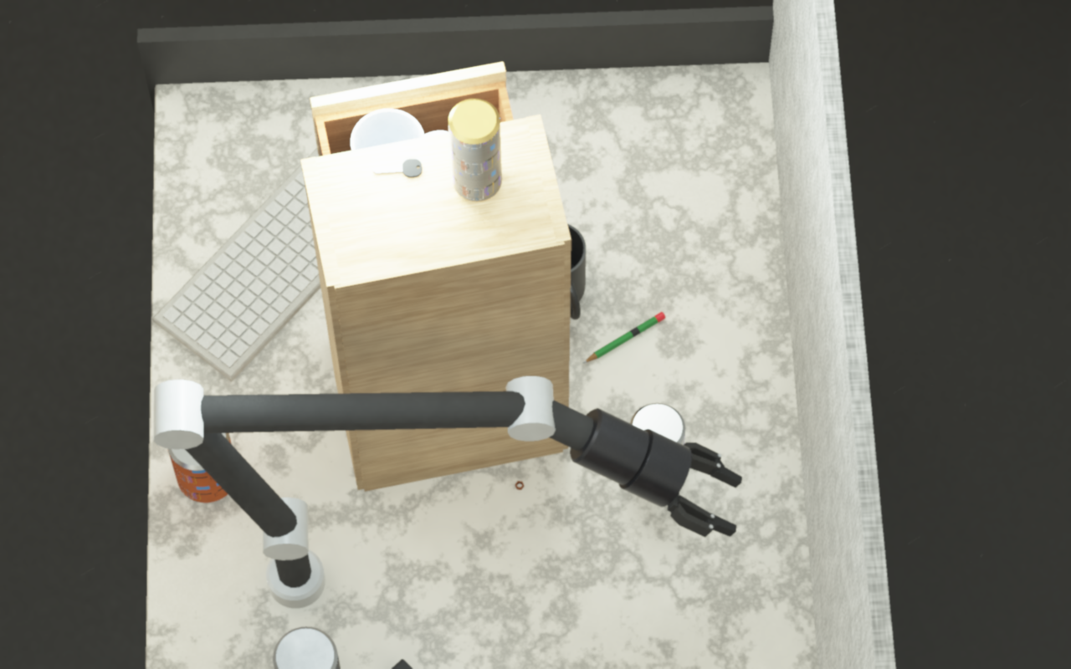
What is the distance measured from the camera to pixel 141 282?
460.2cm

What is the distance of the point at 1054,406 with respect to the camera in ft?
14.787

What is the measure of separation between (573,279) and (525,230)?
51.6cm

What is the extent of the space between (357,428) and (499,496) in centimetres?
44.1

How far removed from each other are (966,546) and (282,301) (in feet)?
3.852

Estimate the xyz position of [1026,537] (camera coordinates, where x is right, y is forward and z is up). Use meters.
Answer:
(0.706, 4.420, -0.292)

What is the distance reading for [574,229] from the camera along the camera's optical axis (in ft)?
12.256

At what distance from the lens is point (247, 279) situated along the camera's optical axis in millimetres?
3803

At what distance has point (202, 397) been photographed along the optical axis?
319.6 cm

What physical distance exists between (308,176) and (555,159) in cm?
69.5

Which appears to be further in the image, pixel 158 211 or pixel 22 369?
pixel 22 369

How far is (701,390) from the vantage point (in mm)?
3754

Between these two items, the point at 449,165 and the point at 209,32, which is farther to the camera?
the point at 209,32

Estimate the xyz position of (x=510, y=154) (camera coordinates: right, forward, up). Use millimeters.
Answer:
(-26, 3263, 192)

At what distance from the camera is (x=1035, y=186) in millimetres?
4663

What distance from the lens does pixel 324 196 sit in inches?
127.64

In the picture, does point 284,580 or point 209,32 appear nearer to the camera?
point 284,580
